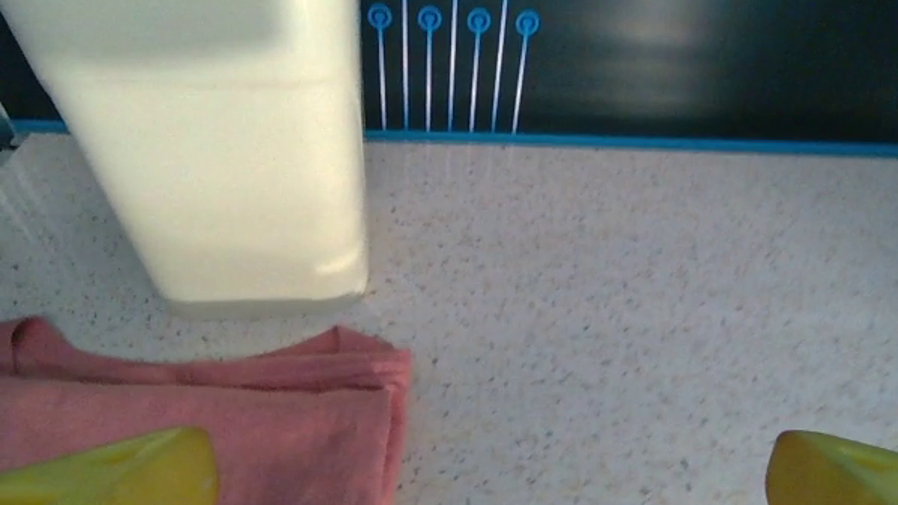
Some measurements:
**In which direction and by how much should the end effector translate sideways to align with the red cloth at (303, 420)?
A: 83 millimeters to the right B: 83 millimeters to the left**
B

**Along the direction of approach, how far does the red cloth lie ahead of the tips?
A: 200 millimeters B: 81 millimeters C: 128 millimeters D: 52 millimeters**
C

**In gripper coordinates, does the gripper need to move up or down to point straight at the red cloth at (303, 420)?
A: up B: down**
B

